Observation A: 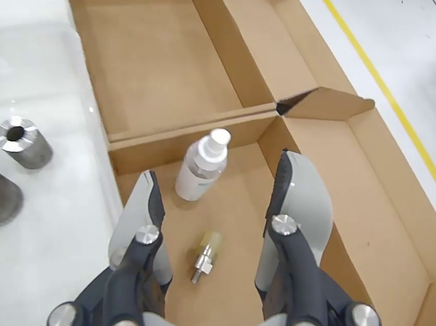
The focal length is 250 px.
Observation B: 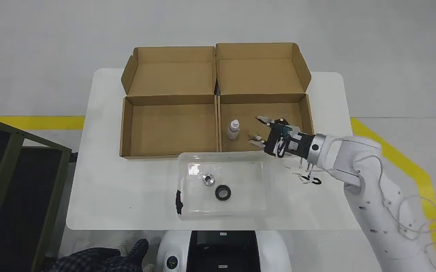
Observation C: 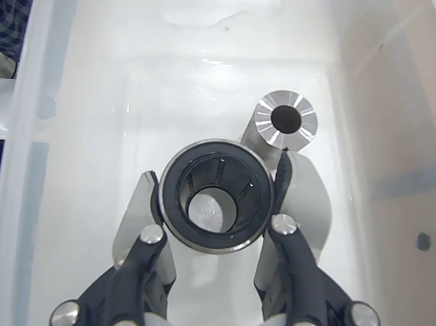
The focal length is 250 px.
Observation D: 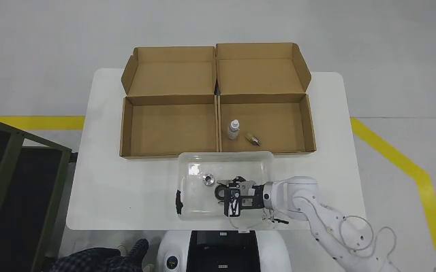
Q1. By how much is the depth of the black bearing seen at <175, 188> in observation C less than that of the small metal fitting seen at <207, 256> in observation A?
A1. 171 mm

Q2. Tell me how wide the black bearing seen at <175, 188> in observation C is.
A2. 49 mm

